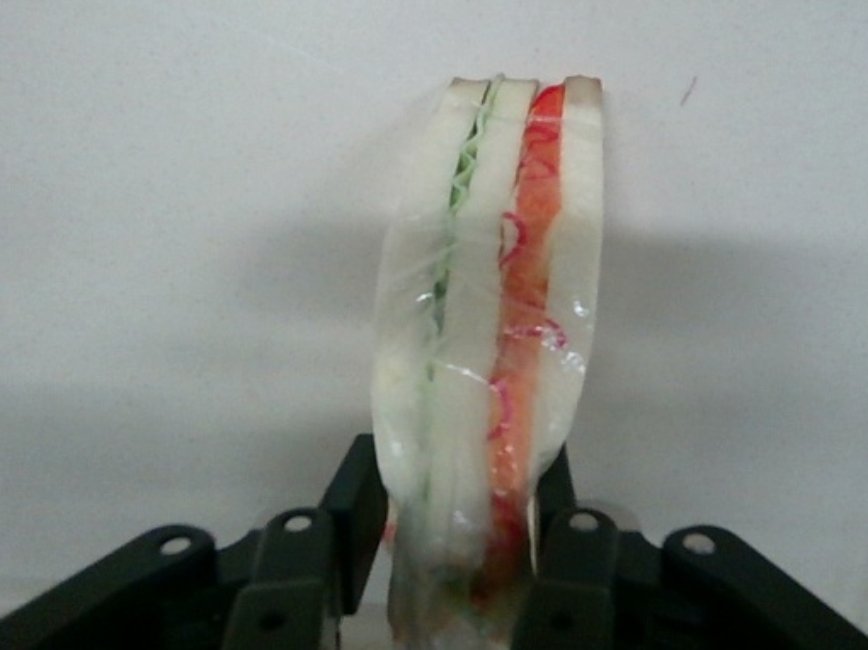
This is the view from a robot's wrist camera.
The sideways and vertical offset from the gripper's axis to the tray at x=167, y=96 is 89mm left and 94mm up.
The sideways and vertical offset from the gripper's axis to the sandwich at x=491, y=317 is 8mm right and 44mm up.
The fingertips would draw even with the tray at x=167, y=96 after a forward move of 47mm.
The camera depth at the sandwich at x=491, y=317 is 136mm.
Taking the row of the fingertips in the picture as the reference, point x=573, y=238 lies above it.
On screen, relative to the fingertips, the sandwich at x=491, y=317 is higher.
